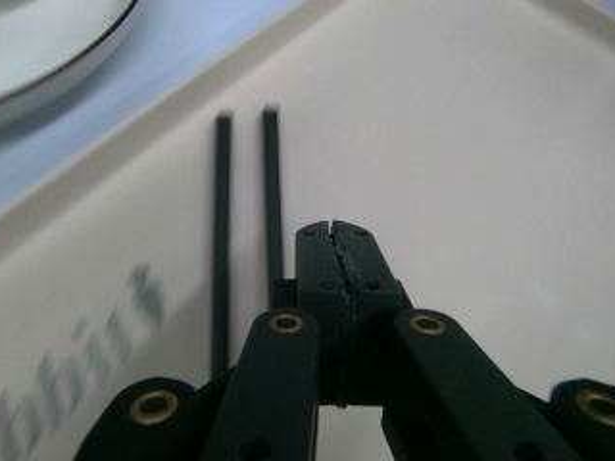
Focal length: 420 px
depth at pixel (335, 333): 0.077 m.
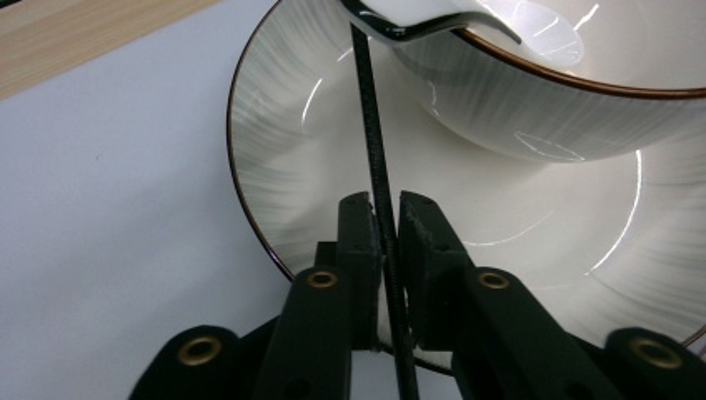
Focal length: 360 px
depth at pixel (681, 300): 0.105 m.
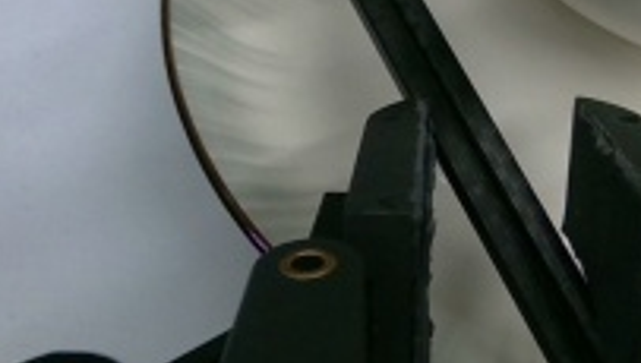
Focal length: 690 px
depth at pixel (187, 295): 0.137 m.
